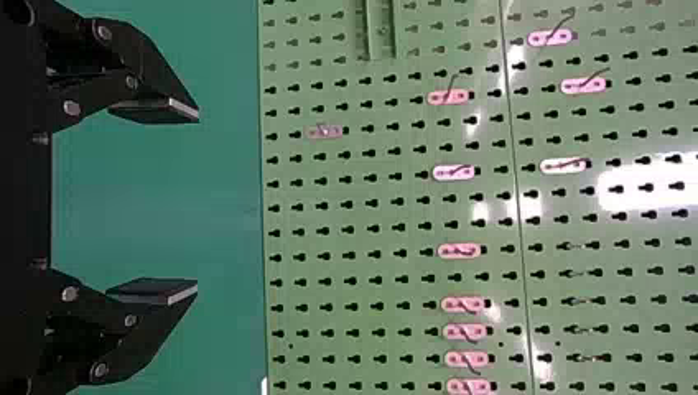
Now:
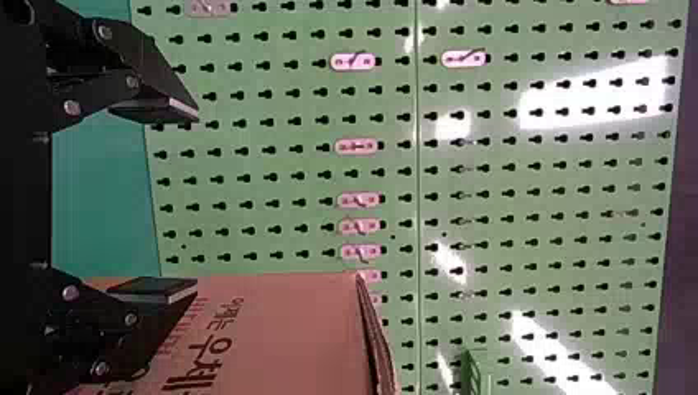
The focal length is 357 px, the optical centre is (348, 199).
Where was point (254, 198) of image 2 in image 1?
[359, 300]
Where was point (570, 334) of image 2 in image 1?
out of view
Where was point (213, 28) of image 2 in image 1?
[327, 148]
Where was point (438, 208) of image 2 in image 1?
[549, 313]
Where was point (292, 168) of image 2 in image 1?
[396, 272]
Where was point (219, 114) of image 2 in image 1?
[330, 221]
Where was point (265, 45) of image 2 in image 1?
[372, 160]
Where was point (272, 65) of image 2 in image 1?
[378, 177]
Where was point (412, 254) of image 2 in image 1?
[523, 364]
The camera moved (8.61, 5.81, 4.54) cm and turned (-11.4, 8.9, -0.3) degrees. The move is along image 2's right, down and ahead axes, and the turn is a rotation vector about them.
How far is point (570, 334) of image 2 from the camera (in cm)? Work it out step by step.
Match in image 1: out of view, so can't triangulate
Estimated depth ≈ 71.7 cm
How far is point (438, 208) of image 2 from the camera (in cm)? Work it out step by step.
Match in image 1: (549, 313)
Lens distortion: small
With the camera's turn undone = (549, 313) rotated by (11.4, -8.9, 0.3) degrees = (475, 234)
Shift in x = 475 - 438 = 37 px
Pixels from centre = 475 - 348 = 127 px
Depth = (focal length · move right - pixels from centre · move ahead) / shift = (357 · 8.61 - 127 · 4.54) / 37 = (3073.77 - 576.58) / 37 = 2497.19 / 37 = 67.5 cm
